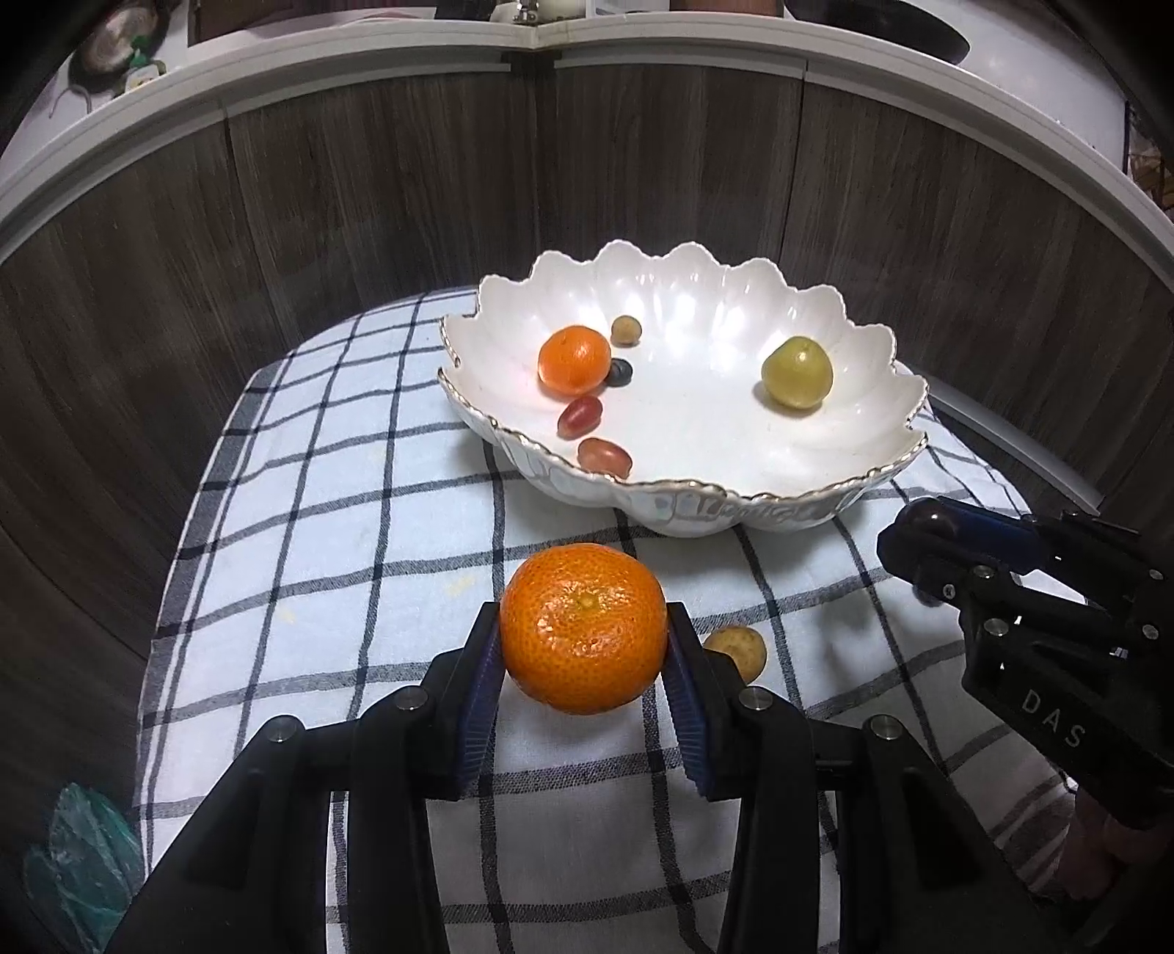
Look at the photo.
Starting from the mandarin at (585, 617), which way in the image do you go to reach the scalloped bowl at (719, 459): up or down?
[A] up [B] down
-> A
How far should the cloth at (352, 528) move left/right, up/down and forward/back, in the camera's frame, to reach where the scalloped bowl at (719, 459) is?
[A] right 200 mm, down 38 mm and forward 24 mm [B] right 200 mm, up 38 mm and forward 24 mm [C] left 200 mm, up 38 mm and forward 24 mm [D] left 200 mm, down 38 mm and forward 24 mm
-> B
Does the mandarin come in narrower than 20 mm?
[A] Yes [B] No
-> B
